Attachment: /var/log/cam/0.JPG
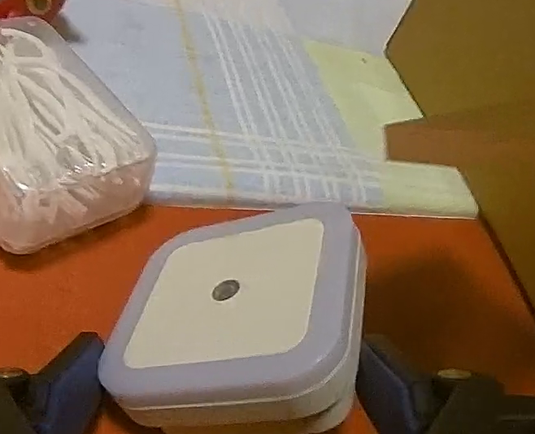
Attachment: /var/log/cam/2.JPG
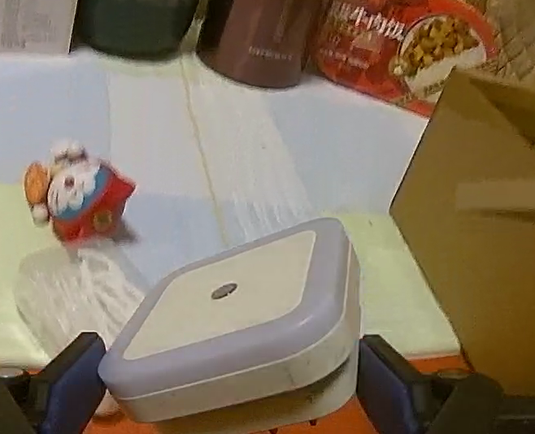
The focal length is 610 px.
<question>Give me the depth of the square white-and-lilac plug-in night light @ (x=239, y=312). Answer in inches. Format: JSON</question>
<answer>{"result_in": 5.4}</answer>
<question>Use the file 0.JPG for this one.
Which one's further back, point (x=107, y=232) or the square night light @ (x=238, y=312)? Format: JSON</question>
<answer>{"result": "point (x=107, y=232)"}</answer>
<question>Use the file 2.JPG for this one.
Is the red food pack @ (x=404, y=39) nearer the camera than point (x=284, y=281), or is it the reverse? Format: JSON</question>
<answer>{"result": "point (x=284, y=281)"}</answer>
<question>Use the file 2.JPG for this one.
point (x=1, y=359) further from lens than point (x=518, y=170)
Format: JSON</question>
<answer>{"result": false}</answer>
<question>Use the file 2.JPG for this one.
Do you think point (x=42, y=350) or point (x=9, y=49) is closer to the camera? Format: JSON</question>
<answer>{"result": "point (x=42, y=350)"}</answer>
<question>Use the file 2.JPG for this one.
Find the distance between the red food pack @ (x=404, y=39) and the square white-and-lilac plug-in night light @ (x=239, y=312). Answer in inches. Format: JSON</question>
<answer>{"result_in": 21.3}</answer>
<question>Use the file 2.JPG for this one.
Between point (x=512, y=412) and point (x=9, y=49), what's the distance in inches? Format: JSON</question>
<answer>{"result_in": 20.0}</answer>
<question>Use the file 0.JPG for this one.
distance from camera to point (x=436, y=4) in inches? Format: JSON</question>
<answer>{"result_in": 13.4}</answer>
